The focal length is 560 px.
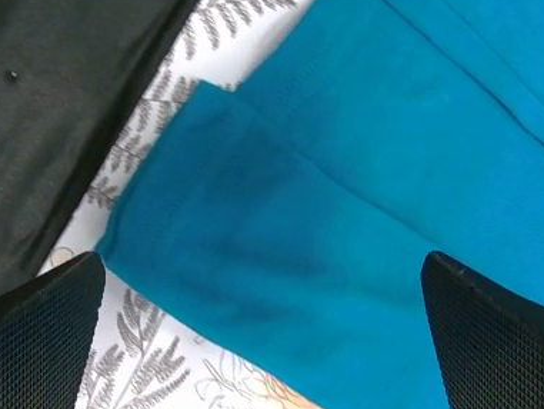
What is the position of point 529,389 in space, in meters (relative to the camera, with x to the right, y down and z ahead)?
(0.041, 0.029, 0.090)

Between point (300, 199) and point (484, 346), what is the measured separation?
0.11 m

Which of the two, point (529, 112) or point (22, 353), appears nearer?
point (22, 353)

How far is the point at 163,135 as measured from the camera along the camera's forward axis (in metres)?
0.19

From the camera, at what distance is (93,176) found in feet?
0.63

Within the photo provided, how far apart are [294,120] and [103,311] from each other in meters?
0.10

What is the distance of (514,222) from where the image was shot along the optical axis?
23.4cm

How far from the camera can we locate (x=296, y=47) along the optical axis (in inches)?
7.90

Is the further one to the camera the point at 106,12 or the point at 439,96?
the point at 439,96

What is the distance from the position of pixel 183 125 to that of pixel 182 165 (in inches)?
0.54

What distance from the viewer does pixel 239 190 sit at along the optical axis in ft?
0.66

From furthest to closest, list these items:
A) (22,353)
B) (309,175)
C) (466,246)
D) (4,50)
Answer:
(466,246)
(309,175)
(4,50)
(22,353)

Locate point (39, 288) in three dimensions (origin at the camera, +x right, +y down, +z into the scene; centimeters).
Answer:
(-4.7, 1.7, 11.3)

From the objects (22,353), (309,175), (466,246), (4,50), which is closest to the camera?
(22,353)

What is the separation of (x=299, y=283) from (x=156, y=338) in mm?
56

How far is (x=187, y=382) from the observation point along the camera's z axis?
0.693ft

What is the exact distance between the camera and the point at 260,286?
208 millimetres

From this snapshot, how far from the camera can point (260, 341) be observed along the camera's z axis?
0.21 metres

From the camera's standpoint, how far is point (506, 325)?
9.8 cm

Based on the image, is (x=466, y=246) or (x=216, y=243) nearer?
(x=216, y=243)

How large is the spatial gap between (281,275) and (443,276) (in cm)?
8.5

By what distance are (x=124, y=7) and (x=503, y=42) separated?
145 millimetres

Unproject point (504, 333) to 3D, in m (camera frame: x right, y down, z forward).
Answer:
(0.041, 0.023, 0.099)
